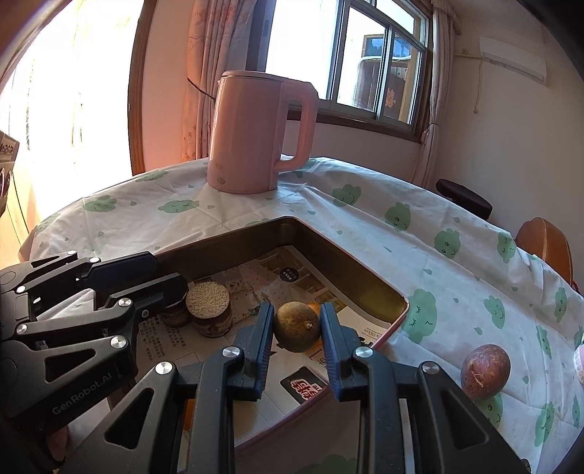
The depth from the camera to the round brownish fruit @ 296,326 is 0.106m.
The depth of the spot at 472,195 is 1.486m.
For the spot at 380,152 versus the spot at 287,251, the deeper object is the spot at 380,152.
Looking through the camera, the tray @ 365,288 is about 0.181m away.
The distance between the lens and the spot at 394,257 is 0.261m.
